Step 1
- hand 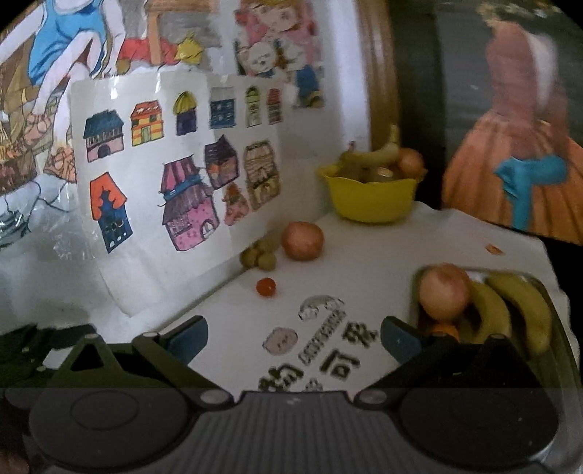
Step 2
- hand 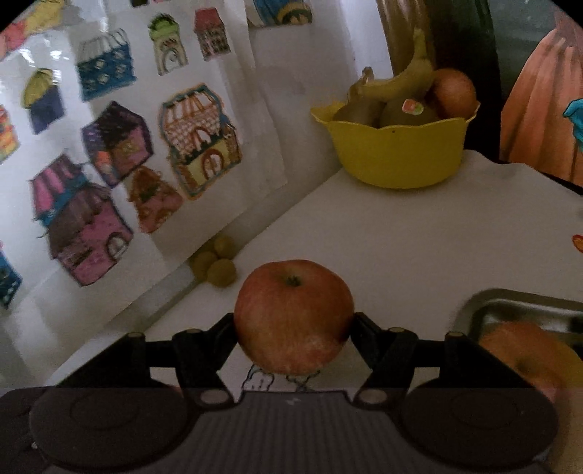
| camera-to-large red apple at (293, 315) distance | 0.109 m. |
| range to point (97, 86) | 0.145 m. |
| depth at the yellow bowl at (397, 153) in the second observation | 0.254 m. |
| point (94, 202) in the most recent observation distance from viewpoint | 0.180 m. |
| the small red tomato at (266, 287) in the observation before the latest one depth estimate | 0.344 m. |
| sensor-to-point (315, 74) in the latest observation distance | 0.324 m. |
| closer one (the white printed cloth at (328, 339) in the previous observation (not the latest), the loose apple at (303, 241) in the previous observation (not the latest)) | The white printed cloth. |
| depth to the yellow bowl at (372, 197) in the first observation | 0.453 m. |
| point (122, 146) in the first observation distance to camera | 0.225 m. |
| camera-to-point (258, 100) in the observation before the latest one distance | 0.365 m. |
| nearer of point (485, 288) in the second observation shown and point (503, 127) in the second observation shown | Point (485, 288) in the second observation shown. |
